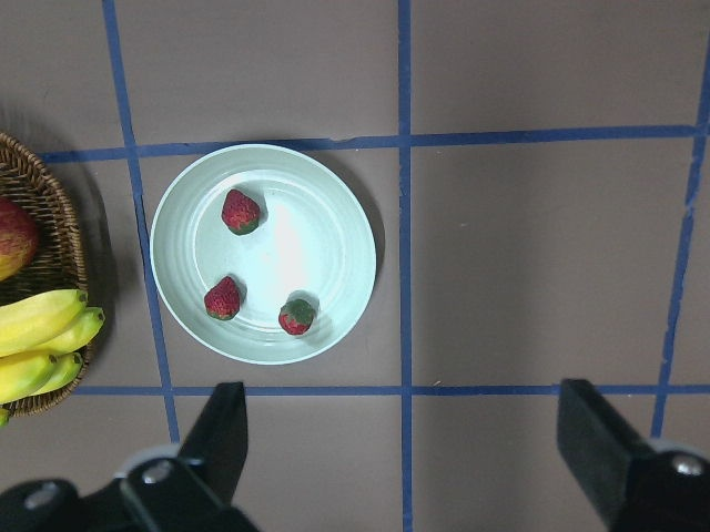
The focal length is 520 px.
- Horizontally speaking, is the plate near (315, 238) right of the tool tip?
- No
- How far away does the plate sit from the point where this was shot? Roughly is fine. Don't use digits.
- Forty-six centimetres
